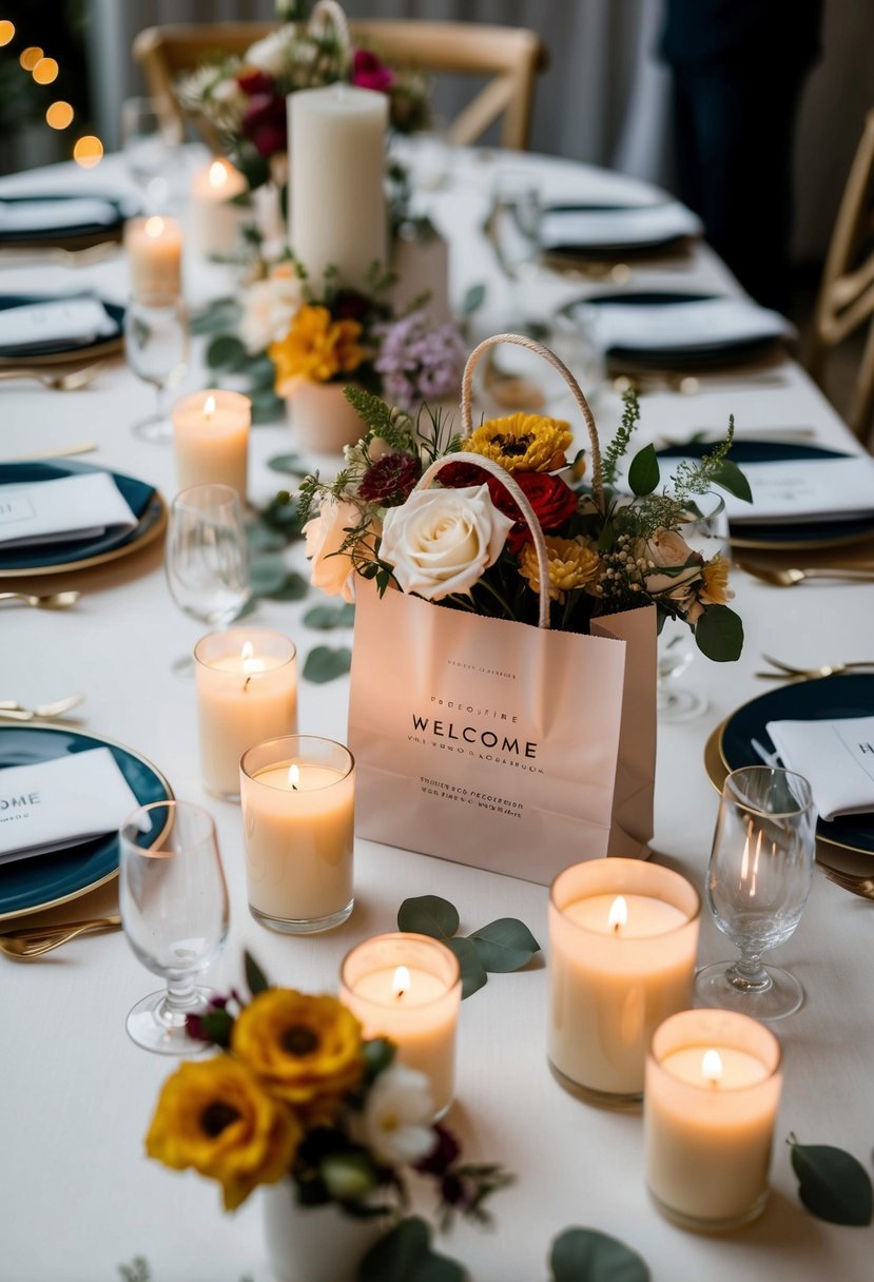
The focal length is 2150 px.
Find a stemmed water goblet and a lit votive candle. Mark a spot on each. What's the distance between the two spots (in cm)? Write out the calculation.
Stemmed water goblet: pixel (172, 917), depth ~ 123.8 cm
Lit votive candle: pixel (616, 969), depth ~ 122.2 cm
Difference in the image plane ~ 25.5 cm
Depth difference = 123.8 - 122.2 = 1.6 cm
Total distance = sqrt(difference in the image plane**2 + depth difference**2) = sqrt(25.5**2 + 1.6**2) = 25.6 cm
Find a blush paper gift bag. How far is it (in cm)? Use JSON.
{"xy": [503, 729], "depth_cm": 141.1}
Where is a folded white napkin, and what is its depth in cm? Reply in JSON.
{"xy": [683, 325], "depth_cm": 243.3}
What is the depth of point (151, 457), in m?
2.110
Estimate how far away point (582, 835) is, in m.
1.414
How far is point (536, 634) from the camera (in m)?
1.366
